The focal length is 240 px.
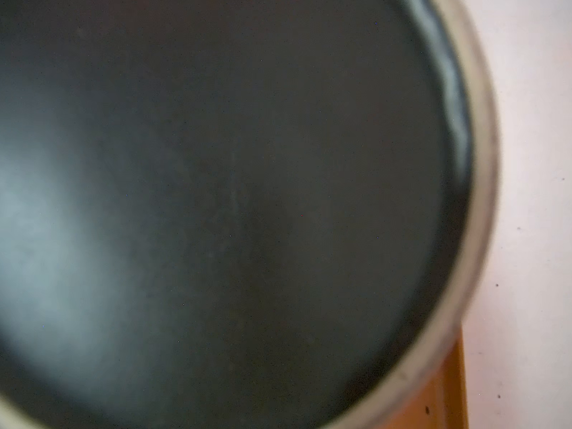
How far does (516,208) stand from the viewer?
0.193 meters

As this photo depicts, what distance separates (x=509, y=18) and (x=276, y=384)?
270 mm

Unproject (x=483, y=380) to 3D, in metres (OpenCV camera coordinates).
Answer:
(0.128, 0.103, 0.183)

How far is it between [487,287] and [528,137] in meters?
0.102

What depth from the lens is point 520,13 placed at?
0.199 meters

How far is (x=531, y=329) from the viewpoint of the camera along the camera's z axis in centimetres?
19.2

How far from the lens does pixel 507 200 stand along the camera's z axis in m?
0.192

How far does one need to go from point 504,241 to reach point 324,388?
0.202 m

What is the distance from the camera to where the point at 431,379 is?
0.562 ft

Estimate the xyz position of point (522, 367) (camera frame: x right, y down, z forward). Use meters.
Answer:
(0.156, 0.096, 0.190)

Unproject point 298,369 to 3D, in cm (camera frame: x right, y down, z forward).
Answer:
(0.2, 2.6, 4.4)

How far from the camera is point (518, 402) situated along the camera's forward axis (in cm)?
18.8

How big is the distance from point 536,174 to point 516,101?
4.9cm

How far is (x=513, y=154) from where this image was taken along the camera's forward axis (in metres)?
0.194

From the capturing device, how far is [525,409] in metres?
0.189

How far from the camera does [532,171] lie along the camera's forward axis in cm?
19.7
